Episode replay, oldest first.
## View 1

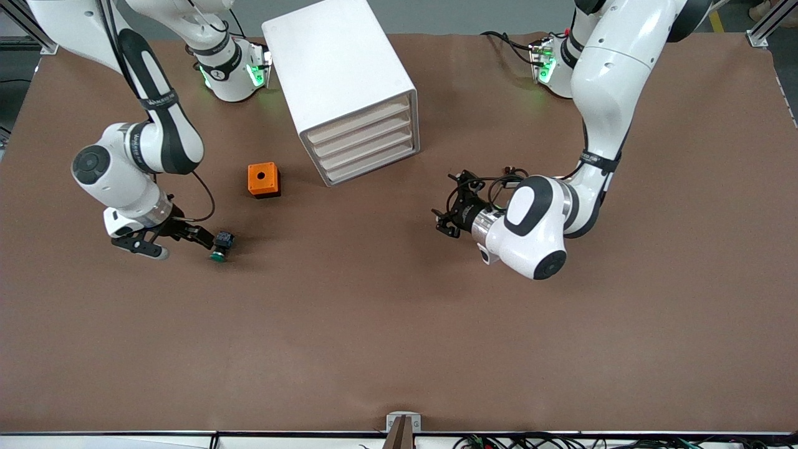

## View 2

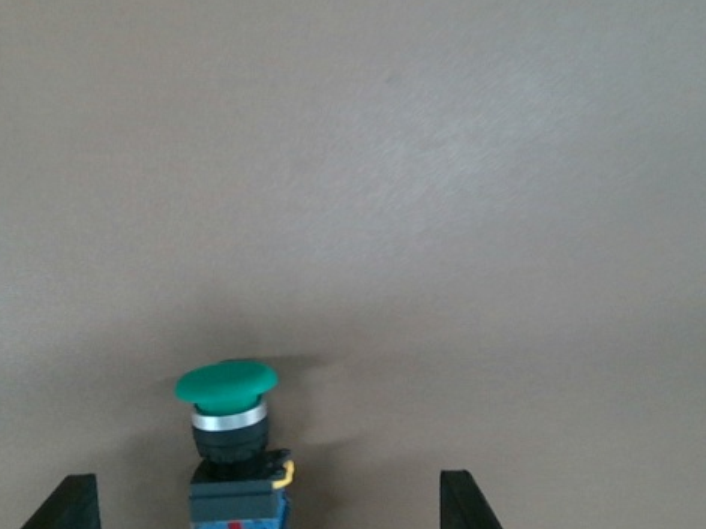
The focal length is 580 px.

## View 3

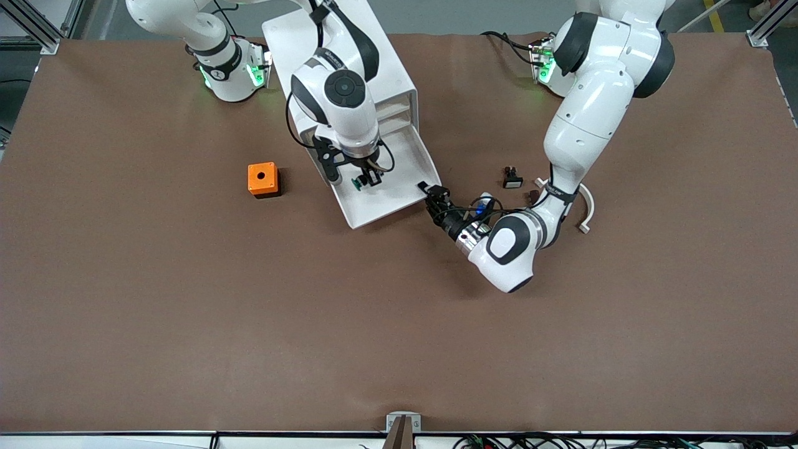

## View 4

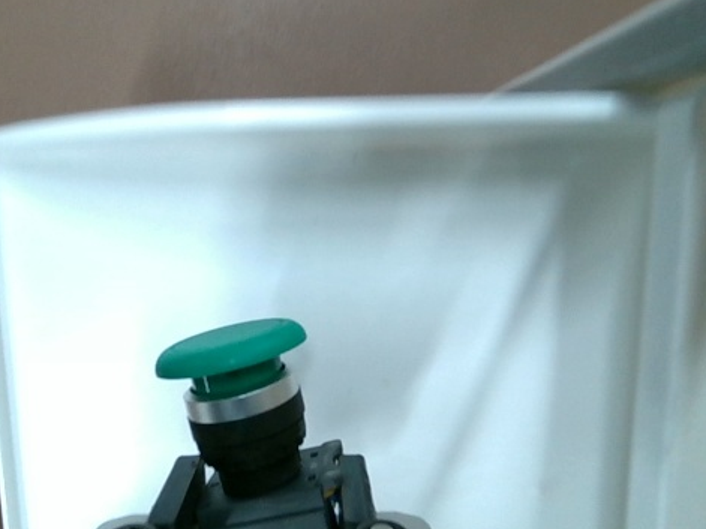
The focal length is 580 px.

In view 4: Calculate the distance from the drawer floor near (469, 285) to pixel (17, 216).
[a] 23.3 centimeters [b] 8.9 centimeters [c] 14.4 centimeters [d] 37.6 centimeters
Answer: c
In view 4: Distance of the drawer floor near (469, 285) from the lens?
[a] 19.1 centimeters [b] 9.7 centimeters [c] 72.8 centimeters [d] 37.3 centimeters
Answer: a
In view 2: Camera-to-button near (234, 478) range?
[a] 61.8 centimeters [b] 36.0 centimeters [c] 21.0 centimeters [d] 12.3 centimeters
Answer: c
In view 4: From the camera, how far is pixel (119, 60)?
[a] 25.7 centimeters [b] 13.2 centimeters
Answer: a
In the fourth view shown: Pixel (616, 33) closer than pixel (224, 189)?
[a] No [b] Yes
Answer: a
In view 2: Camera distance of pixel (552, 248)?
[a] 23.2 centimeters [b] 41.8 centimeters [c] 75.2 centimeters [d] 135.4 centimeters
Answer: a
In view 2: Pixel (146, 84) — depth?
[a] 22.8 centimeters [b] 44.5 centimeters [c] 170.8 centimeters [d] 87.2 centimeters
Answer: a
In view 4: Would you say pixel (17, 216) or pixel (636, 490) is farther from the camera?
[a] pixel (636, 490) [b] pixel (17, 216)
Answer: a
